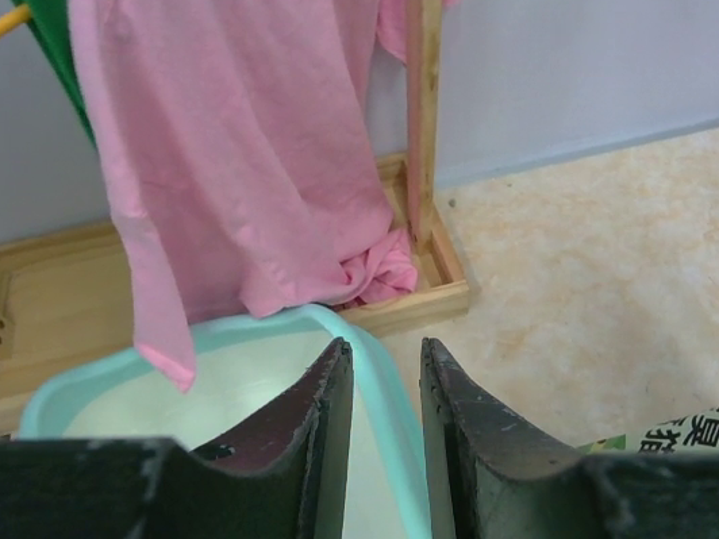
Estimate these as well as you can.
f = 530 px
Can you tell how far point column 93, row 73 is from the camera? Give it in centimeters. 25.6 centimeters
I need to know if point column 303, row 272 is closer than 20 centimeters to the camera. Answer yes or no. No
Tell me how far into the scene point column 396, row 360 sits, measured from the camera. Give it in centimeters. 59.4 centimeters
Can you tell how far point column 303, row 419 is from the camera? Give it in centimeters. 8.8 centimeters
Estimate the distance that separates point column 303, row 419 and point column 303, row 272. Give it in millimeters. 372 millimeters
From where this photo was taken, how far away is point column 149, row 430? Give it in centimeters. 55.8 centimeters
